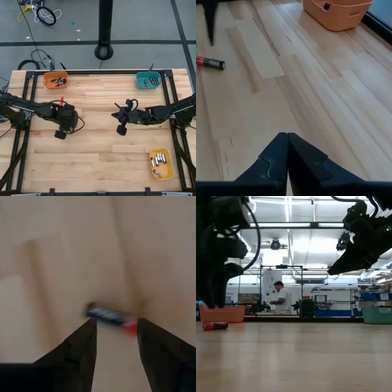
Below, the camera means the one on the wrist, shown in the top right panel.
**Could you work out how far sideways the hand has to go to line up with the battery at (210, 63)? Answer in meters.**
Around 0.105 m left.

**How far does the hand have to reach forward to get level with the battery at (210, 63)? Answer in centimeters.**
Close to 23.3 cm.

